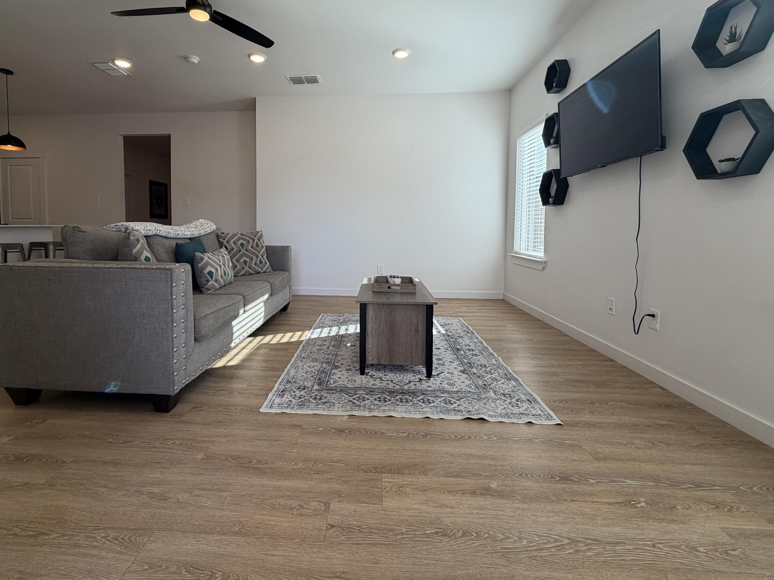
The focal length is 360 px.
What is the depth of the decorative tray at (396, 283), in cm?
279.2
